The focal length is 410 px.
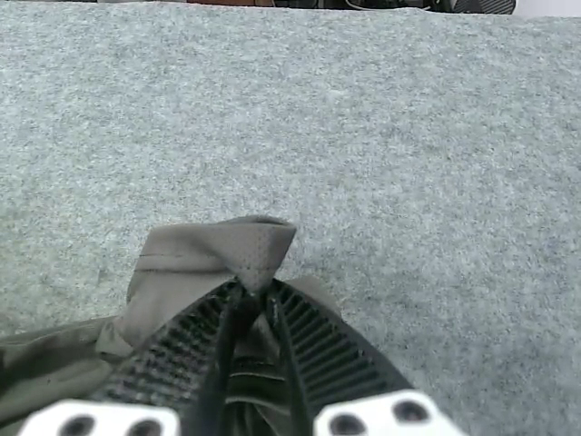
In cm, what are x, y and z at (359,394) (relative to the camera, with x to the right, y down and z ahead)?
(1.5, 3.8, 8.6)

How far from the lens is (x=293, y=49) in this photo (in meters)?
0.370

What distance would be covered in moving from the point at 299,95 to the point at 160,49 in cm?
14.4

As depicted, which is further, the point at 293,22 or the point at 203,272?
the point at 293,22

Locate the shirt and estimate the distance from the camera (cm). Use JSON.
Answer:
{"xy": [217, 250], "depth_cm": 14.0}

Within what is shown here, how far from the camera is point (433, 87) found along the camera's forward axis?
1.093 feet

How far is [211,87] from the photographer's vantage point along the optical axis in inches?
13.89

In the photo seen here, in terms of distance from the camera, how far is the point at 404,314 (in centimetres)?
24.5

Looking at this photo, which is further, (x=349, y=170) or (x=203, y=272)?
(x=349, y=170)

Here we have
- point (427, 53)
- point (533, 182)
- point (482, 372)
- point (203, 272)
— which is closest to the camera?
point (203, 272)

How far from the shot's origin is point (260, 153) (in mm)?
312

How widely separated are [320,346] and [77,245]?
0.770 ft

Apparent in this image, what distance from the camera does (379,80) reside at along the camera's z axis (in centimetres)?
34.3

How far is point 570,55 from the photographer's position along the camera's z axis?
33.7cm

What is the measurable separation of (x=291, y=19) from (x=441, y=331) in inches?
12.04

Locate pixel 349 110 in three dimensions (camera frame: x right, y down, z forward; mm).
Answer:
(52, -82, 329)

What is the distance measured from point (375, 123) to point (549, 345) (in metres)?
0.186

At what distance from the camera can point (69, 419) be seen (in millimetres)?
73
